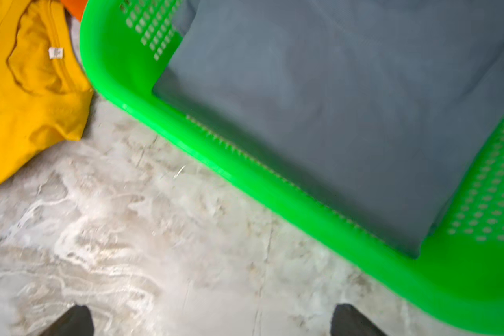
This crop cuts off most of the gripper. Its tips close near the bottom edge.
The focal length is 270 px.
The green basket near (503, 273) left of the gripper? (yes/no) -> No.
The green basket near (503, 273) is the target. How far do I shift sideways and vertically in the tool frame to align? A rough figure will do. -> The gripper should go 18 centimeters right and 4 centimeters down.
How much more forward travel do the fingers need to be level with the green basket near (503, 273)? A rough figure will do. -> About 6 centimeters along the axis.
